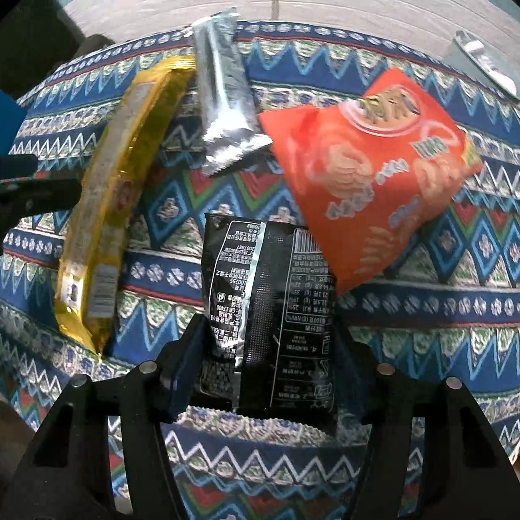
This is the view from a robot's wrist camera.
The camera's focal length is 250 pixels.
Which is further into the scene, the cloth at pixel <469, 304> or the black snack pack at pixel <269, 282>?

the cloth

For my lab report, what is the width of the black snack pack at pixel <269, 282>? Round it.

2 inches

